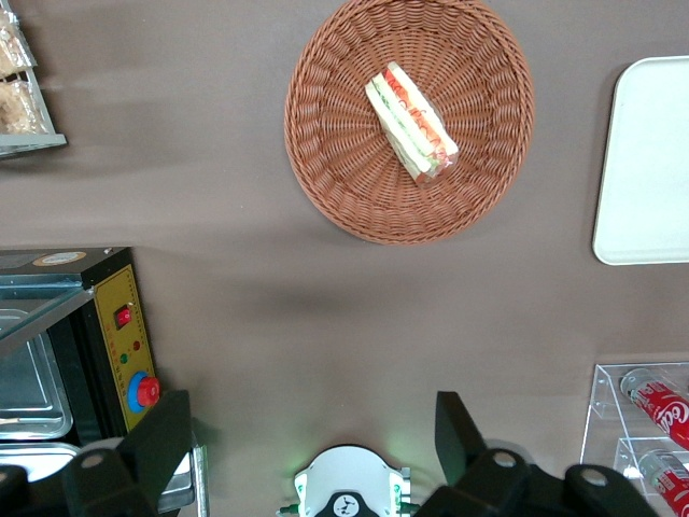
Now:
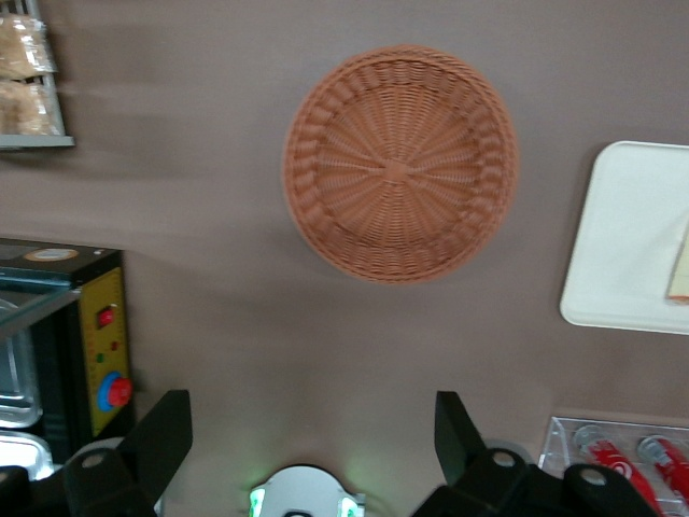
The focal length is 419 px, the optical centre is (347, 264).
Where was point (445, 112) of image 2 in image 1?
[449, 54]
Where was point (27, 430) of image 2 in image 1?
[62, 439]
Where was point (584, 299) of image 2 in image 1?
[617, 237]
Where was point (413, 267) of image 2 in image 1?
[434, 224]
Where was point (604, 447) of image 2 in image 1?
[656, 389]
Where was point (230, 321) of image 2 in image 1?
[251, 306]
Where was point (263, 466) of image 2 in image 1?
[303, 451]
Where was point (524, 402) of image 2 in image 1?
[565, 353]
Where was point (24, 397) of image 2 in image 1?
[54, 407]
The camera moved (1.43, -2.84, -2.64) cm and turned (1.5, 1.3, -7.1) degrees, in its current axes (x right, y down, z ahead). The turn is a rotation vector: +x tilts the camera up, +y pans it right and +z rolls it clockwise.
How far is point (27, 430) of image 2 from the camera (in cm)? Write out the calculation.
In image 1: (62, 439)
Lens distortion: small
Corrected for the turn = (62, 439) rotated by (-1.5, -1.3, 7.1) degrees = (24, 417)
Parallax in y = 417 - 430 = -13 px
Pixels from centre = 417 - 264 = 153 px
Depth = (focal length · move down - pixels from centre · move ahead) / parallax = (419 · (-2.84) - 153 · (-2.64)) / (-13) = (-1189.96 - (-403.92)) / (-13) = -786.04 / (-13) = 60.5 cm
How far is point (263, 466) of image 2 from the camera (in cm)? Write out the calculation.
In image 1: (303, 451)
Lens distortion: small
Corrected for the turn = (303, 451) rotated by (-1.5, -1.3, 7.1) degrees = (269, 457)
Parallax in y = 457 - 466 = -9 px, too small to triangulate
Estimated depth ≈ 73.7 cm
